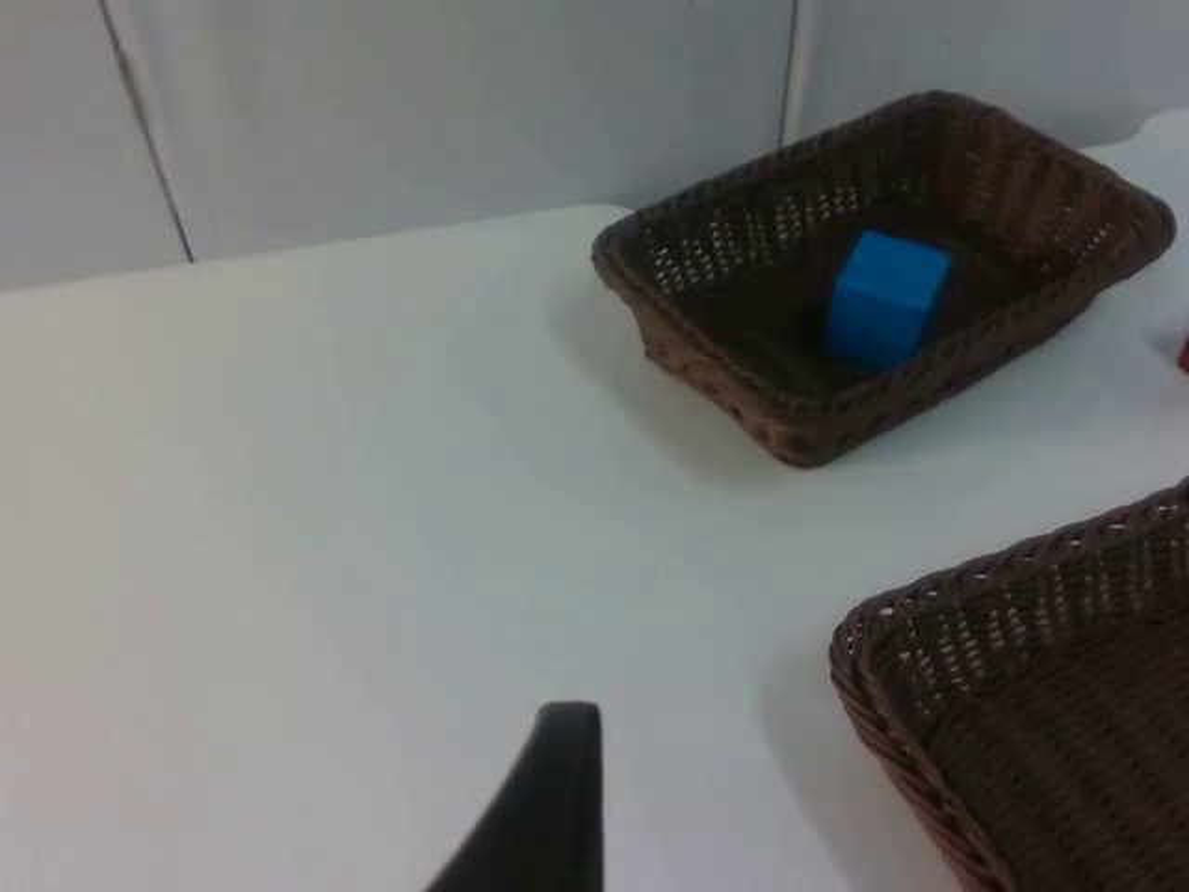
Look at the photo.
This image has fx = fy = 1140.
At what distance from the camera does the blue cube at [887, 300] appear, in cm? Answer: 59.1 cm
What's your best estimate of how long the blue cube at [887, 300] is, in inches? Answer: 2.8 in
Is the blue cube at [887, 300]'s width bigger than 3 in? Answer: No
